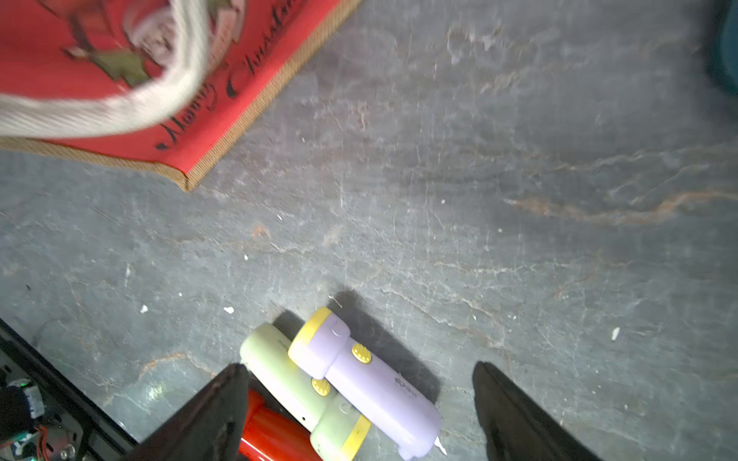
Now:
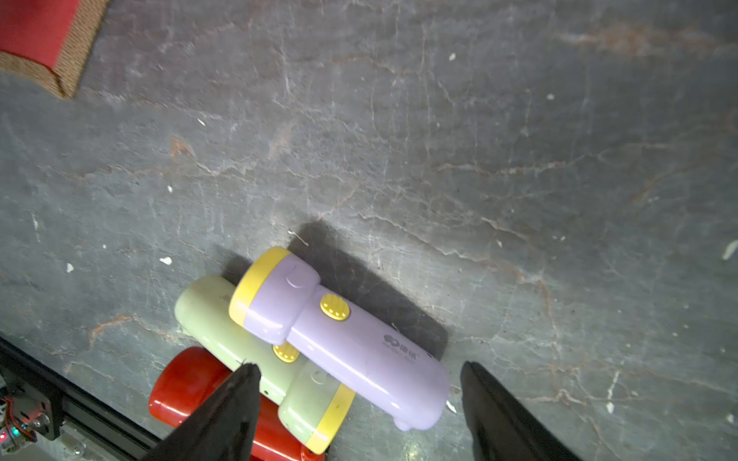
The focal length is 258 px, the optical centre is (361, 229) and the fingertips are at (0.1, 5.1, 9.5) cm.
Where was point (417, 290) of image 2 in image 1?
[419, 347]
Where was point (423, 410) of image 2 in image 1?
[420, 438]
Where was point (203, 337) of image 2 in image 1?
[259, 372]
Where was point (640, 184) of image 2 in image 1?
[557, 287]
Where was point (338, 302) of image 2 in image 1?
[363, 350]
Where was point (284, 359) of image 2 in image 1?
[320, 393]
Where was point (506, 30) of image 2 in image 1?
[472, 192]
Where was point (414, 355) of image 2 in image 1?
[415, 395]
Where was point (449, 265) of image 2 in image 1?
[441, 330]
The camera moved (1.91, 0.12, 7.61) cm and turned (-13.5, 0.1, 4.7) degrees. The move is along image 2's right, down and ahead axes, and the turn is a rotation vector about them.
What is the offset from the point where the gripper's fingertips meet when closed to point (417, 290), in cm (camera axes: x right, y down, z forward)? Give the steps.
Same point in image 1: (419, 347)
Lens distortion: small, but non-square pixels can throw off triangulation
Estimated depth ≈ 15.2 cm
Right of the camera ≈ 3.3 cm
Down from the camera ≈ 3.3 cm
Offset = (right, down, depth) − fingertips = (3.3, 3.3, 15.2) − (0.1, 5.1, 9.5) = (3.2, -1.8, 5.7) cm
Between the fingers? no
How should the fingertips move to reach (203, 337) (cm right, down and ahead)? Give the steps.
Same point in image 1: (259, 372)
Lens distortion: small
Corrected for the turn = (259, 372) rotated by (13.5, -0.1, -4.7) degrees = (277, 308)
Shift in x = 277 − 203 = 74 px
Pixels from centre = 277 − 361 = -84 px
Depth = (focal length × move right − pixels from centre × move ahead) ÷ shift = (258 × 1.91 − (-84) × 7.61) ÷ 74 = (492.78 − (-639.24)) ÷ 74 = 1132.02 ÷ 74 = 15.3 cm
Right of the camera ≈ -9.4 cm
Down from the camera ≈ 6.0 cm
Offset = (right, down, depth) − fingertips = (-9.4, 6.0, 15.3) − (0.1, 5.1, 9.5) = (-9.5, 0.9, 5.8) cm
Between the fingers? no
